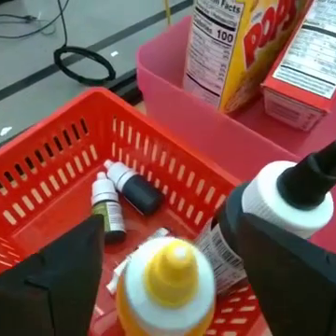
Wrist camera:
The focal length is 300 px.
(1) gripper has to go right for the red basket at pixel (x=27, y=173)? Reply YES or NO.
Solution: NO
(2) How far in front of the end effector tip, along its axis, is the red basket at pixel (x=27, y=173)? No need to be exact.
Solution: 7 centimetres ahead.
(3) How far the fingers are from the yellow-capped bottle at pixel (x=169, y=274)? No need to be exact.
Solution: It's 3 centimetres.
